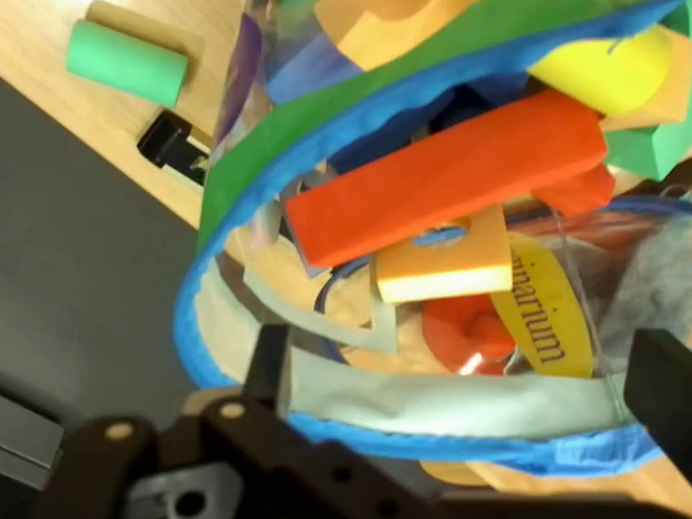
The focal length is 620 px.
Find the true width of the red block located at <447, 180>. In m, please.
I'd say 0.041 meters.
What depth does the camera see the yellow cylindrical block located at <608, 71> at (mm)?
About 263 millimeters from the camera.
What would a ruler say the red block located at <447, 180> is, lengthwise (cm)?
It's 15.2 centimeters long.
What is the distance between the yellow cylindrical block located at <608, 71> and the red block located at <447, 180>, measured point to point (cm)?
They're about 8.2 centimeters apart.
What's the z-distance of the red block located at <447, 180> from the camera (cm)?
The camera is 29.6 centimeters from the red block located at <447, 180>.
